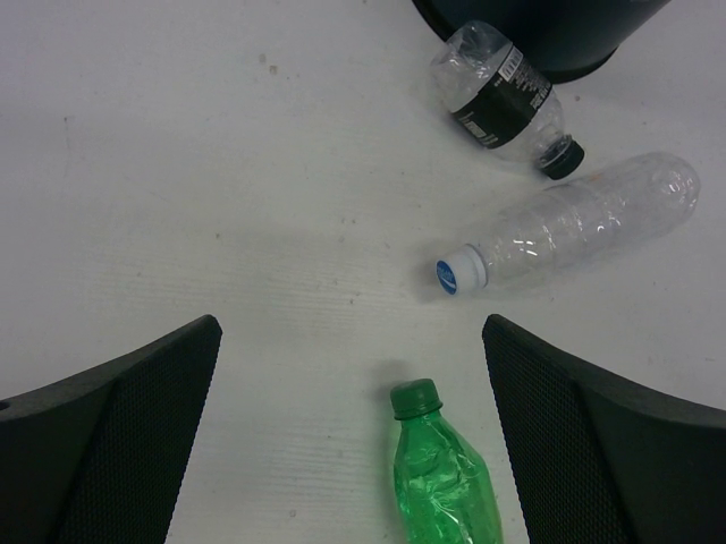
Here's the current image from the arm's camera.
- Along the gripper's pointing direction, would the black label at (515, 93) lie beyond a 40 cm advance? True or false?
- False
- hmm, the bottle at (445, 493)... left of my hand or right?
- Right
- Determine the left-right offset of the black label at (515, 93) from the fingertips.
- 10.9 cm right
